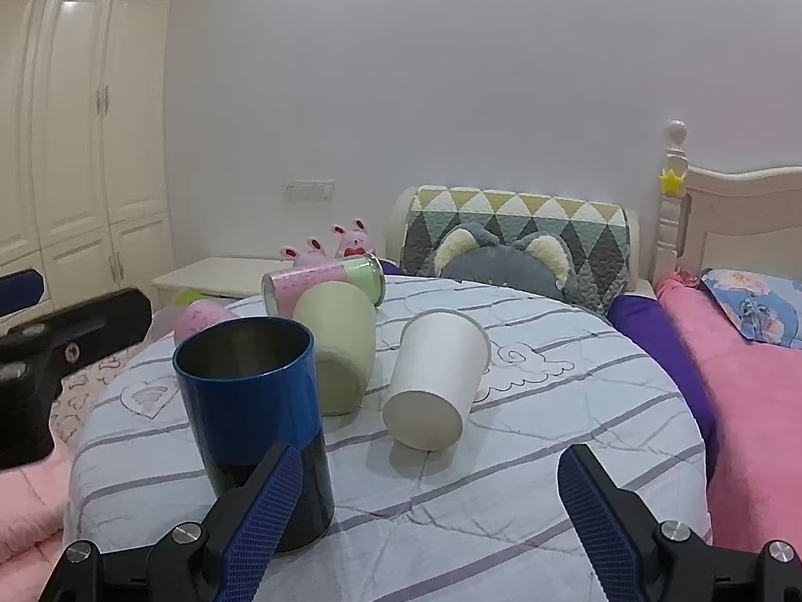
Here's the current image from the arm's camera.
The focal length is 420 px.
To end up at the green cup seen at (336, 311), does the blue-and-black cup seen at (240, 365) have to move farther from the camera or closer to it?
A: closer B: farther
B

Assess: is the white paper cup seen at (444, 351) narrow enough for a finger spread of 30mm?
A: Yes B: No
B

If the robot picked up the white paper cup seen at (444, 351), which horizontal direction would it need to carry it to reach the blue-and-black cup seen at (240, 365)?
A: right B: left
B

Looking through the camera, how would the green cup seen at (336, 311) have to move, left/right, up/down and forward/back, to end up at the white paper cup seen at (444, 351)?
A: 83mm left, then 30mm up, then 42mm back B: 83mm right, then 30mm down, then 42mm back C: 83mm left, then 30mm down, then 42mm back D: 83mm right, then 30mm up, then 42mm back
B

